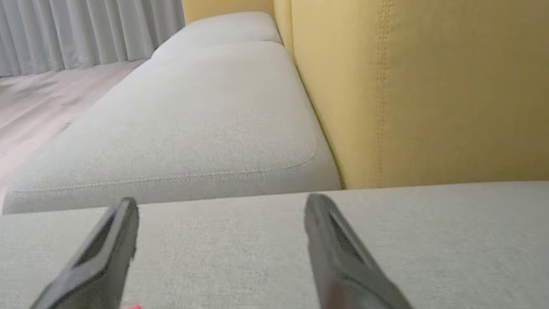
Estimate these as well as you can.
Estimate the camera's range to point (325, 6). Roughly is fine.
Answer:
approx. 80cm
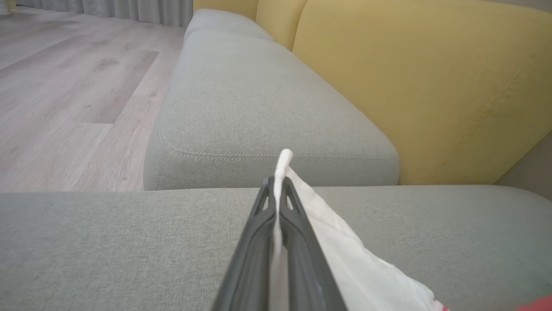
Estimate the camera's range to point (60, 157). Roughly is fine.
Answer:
approx. 69cm
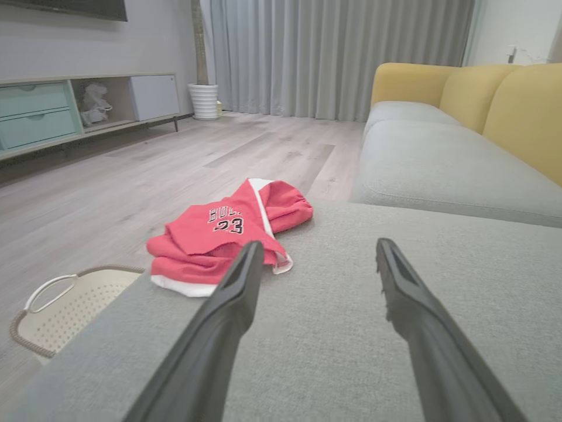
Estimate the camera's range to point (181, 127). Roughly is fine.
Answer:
approx. 305cm
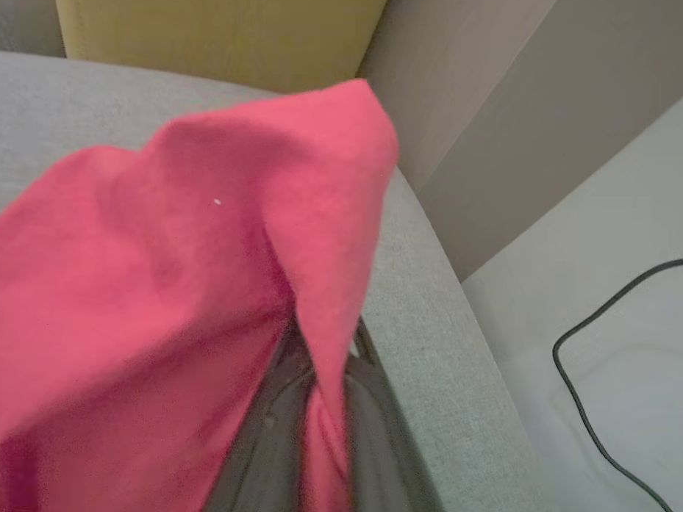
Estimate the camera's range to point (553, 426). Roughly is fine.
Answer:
approx. 54cm
